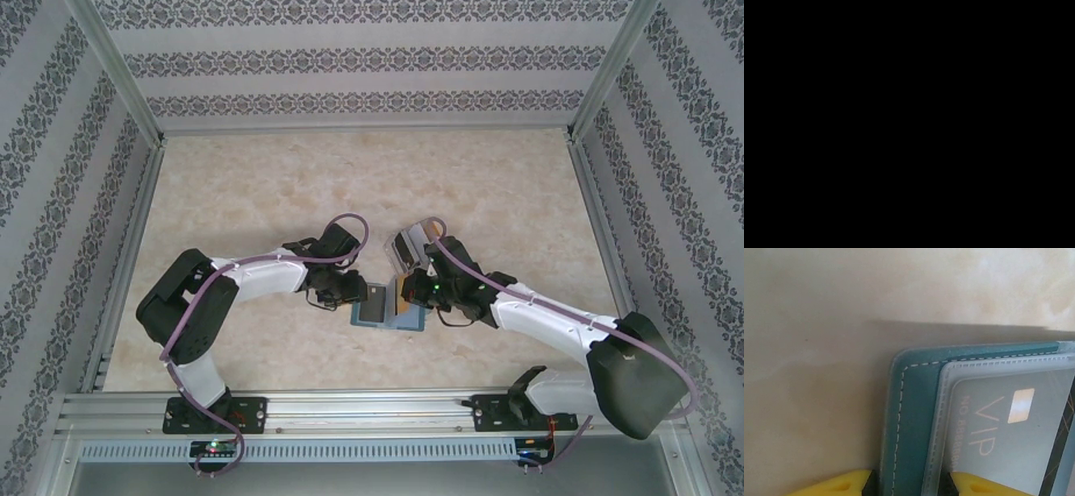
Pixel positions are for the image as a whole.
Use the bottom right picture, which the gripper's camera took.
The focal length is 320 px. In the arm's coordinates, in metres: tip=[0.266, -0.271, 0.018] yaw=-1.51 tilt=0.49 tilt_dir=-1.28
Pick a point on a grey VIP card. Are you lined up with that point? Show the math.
Grey VIP card: at (1011, 432)
Going straight down, the gripper lands at: (911, 486)
Error right in the image ≈ 0.032 m
Error up in the image ≈ 0.013 m
Image right, in the arm's axes = (cos(yaw), sin(yaw)) = (cos(-1.51), sin(-1.51)) = (0.061, -0.998)
Image up, in the arm's axes = (-sin(yaw), cos(yaw)) = (0.998, 0.061)
Move = error right · image right + error up · image up = 0.032 · (0.061, -0.998) + 0.013 · (0.998, 0.061) = (0.015, -0.031) m
Target = tip + move = (0.266, -0.271) + (0.015, -0.031) = (0.281, -0.302) m
Length of the move = √(0.015² + (-0.031)²) = 0.034 m
Lined up (within 0.02 m)? 0.034 ≥ 0.02, so no
